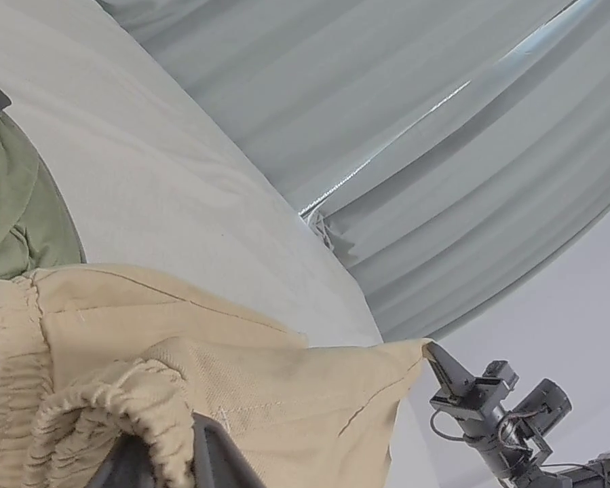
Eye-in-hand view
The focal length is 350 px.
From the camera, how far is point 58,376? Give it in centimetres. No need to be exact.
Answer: 11 cm
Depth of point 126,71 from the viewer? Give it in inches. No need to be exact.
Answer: 22 in
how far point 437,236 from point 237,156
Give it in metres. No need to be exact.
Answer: 1.12 m
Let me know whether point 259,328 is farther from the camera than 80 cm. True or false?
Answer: false
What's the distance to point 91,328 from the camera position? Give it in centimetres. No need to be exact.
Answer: 14 cm
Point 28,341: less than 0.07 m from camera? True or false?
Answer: false
